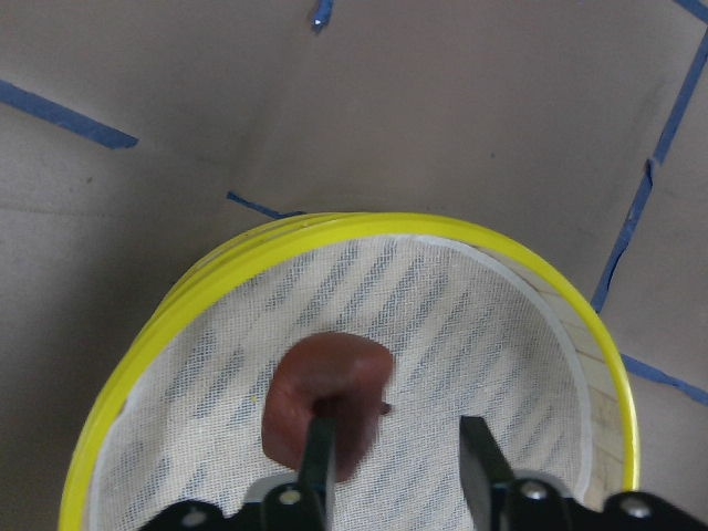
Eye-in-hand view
For this image, determine the depth of point [386, 395]. (Unit: inches)
8.8 inches
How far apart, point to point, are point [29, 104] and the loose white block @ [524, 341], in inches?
No loose white block in view, so I can't say.
Depth check: which is nearer the camera, point [683, 137] or point [528, 467]?
point [528, 467]
At what distance from the camera does the reddish-brown bun appear, in inches?
6.8 inches
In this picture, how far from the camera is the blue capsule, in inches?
There isn't a blue capsule in this view.
